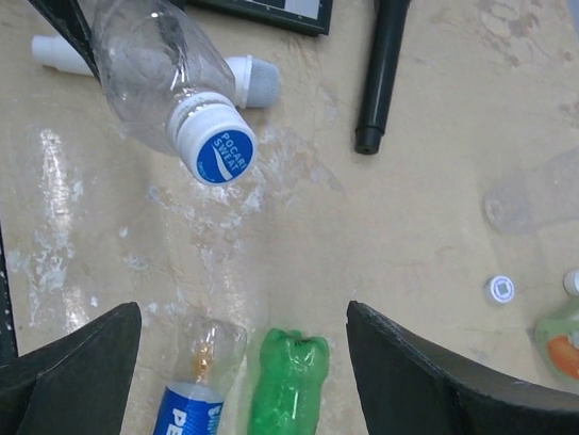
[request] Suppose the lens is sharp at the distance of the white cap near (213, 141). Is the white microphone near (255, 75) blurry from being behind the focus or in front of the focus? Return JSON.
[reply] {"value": "behind the focus"}
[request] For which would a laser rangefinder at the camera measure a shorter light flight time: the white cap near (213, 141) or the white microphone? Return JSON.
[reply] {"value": "the white cap"}
